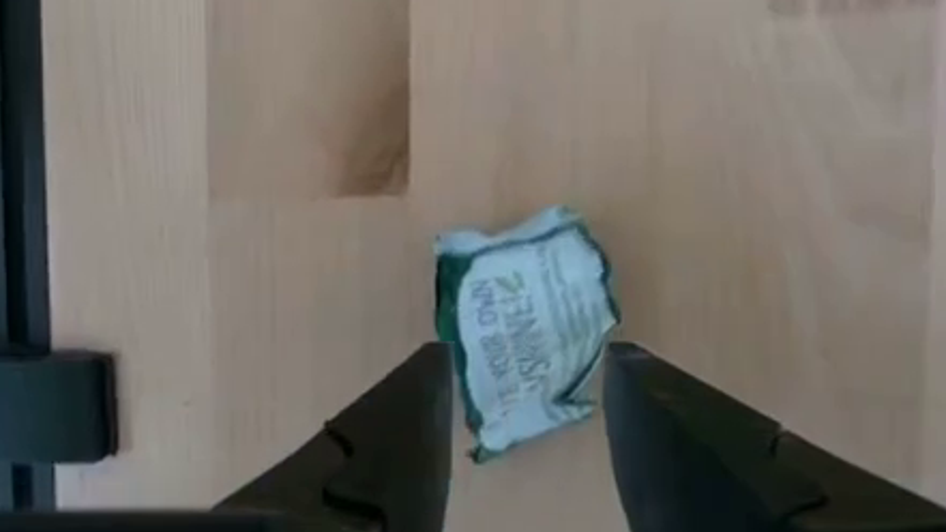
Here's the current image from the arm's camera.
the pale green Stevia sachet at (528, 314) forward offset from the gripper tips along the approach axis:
2.3 centimetres
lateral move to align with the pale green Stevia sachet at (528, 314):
0.3 centimetres right
